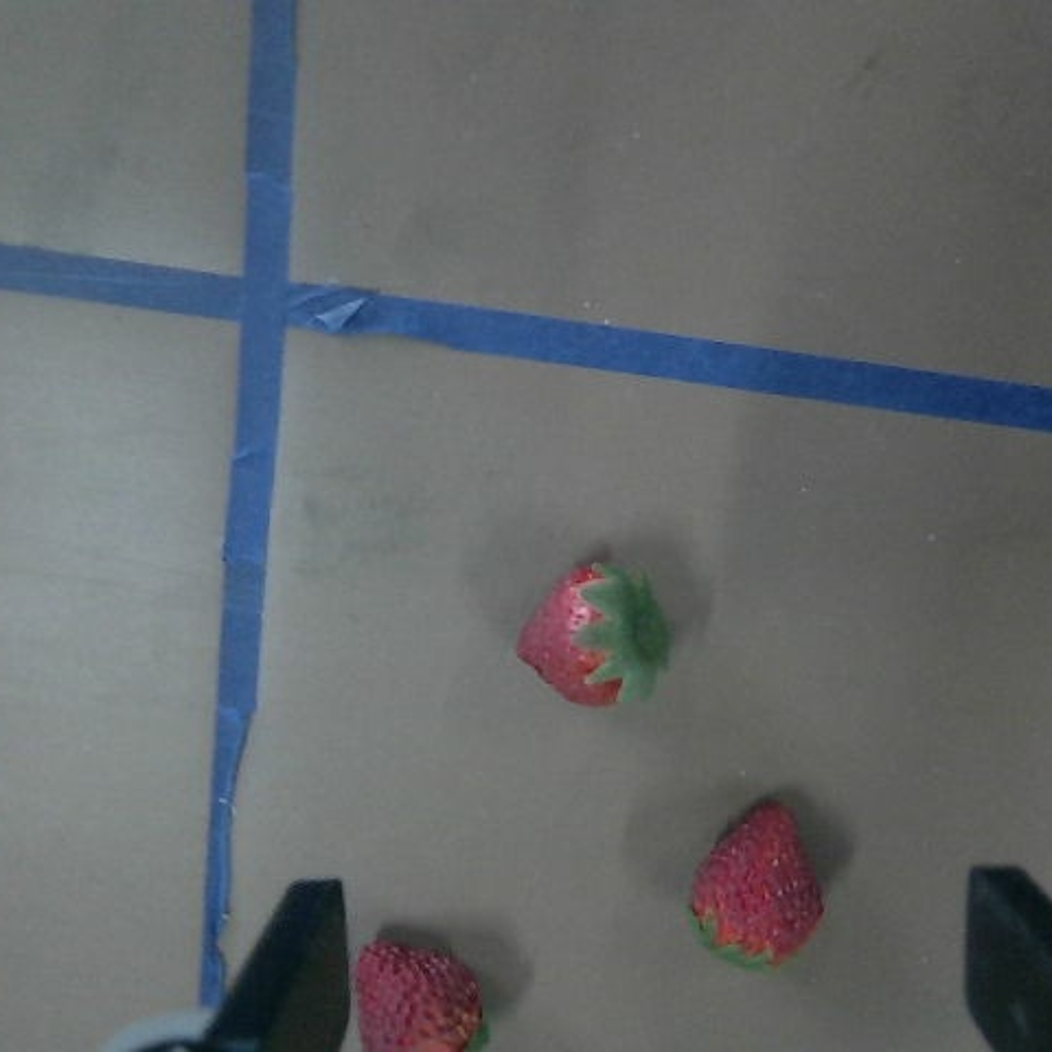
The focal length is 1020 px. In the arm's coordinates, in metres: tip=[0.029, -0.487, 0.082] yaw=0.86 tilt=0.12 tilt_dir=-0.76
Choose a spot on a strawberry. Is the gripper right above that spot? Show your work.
Strawberry: pixel (597, 641)
Where the gripper would land: (627, 678)
Error right in the image: about -0.007 m
Error up in the image: about 0.020 m
Image right, in the arm's axes = (cos(yaw), sin(yaw)) = (cos(0.86), sin(0.86)) = (0.652, 0.758)
Image up, in the arm's axes = (-sin(yaw), cos(yaw)) = (-0.758, 0.652)
Move = error right * image right + error up * image up = -0.007 * (0.652, 0.758) + 0.020 * (-0.758, 0.652) = (-0.020, 0.008) m
Target = tip + move = (0.029, -0.487) + (-0.020, 0.008) = (0.009, -0.479) m
Length of the move = sqrt((-0.020)^2 + 0.008^2) = 0.022 m
Lined up (within 0.02 m)? 0.022 >= 0.02, so no
